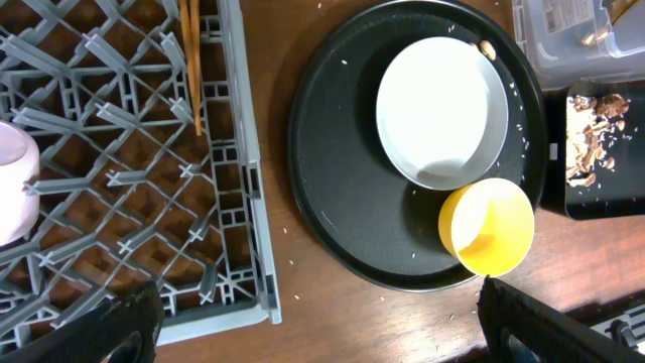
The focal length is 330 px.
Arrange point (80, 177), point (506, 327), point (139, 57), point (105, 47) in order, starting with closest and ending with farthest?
point (506, 327) < point (105, 47) < point (80, 177) < point (139, 57)

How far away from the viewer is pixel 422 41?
390 mm

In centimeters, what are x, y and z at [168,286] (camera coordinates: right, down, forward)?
(-15.9, 10.7, 33.4)

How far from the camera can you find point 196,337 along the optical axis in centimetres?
35.9

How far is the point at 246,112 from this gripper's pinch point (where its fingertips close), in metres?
0.202

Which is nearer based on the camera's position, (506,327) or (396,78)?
(506,327)

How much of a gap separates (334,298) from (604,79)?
517 mm

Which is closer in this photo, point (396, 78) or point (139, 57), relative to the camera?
point (139, 57)

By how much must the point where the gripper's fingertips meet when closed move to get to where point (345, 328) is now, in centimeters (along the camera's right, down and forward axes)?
(2.8, 14.7, 30.8)

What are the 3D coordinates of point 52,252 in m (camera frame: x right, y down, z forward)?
(-0.208, 0.054, 0.248)

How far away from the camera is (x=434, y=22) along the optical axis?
41.4 cm

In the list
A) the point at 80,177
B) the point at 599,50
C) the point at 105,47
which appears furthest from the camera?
the point at 599,50

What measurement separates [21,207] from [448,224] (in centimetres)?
41.0

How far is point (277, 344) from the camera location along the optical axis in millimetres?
382

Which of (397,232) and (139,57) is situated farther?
(397,232)

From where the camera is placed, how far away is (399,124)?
0.406 meters

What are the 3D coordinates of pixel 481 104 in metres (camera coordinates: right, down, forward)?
(0.210, -0.103, 0.433)

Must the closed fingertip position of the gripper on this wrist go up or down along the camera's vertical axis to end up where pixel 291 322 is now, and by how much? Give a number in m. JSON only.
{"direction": "down", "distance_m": 0.132}

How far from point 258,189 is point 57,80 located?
0.221 metres

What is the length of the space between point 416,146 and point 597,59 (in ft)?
0.929

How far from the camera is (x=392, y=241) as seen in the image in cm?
41.2

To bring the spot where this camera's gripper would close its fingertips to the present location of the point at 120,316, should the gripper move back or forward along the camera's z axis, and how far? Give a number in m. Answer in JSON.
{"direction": "back", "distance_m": 0.019}

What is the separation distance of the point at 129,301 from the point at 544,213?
21.43 inches

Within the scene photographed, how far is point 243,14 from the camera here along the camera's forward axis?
1.181 feet

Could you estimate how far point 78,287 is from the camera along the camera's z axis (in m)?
0.321

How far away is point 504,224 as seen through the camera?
1.422 feet

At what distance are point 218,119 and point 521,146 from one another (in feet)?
1.330
